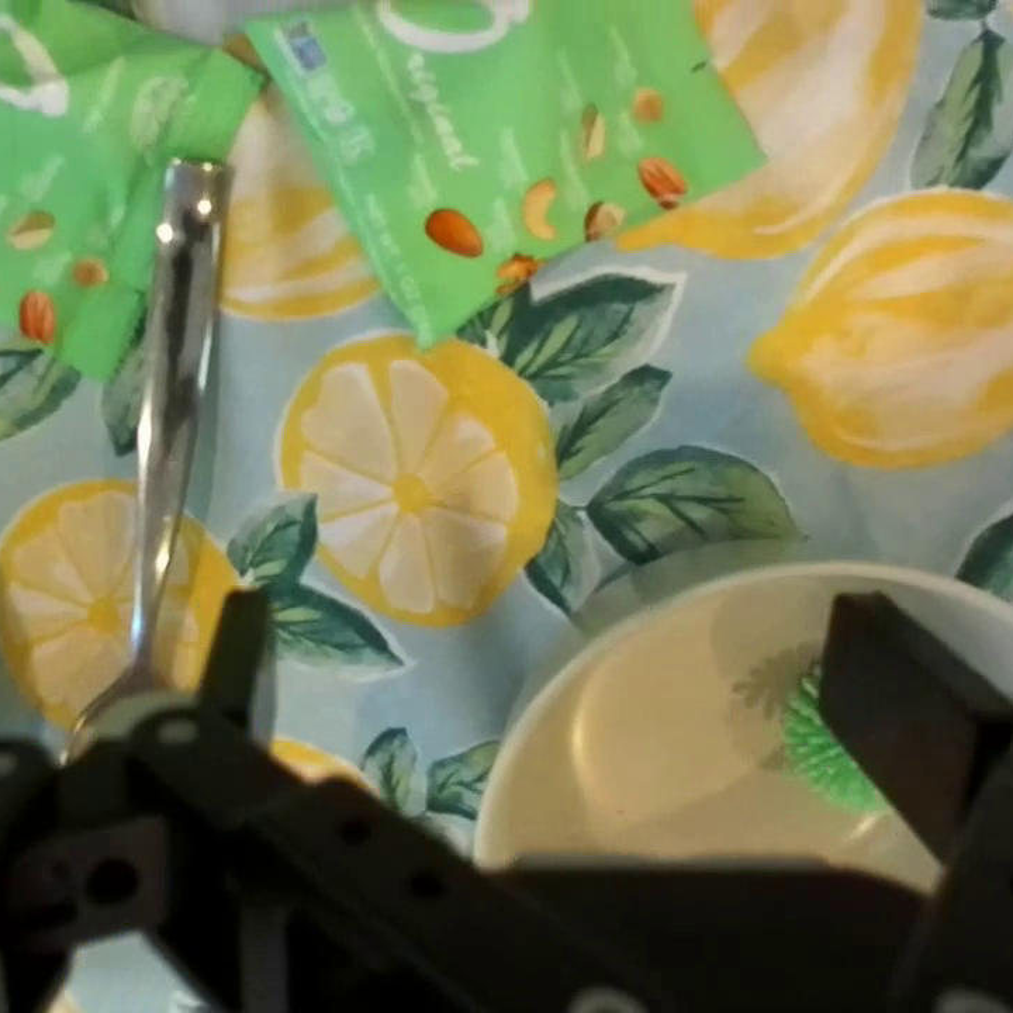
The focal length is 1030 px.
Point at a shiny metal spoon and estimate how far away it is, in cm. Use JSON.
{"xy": [197, 180], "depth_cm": 25.1}
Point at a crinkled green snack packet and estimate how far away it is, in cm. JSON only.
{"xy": [517, 121], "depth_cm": 23.0}
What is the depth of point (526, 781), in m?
0.281
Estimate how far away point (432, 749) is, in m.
0.305
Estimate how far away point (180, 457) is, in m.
0.277
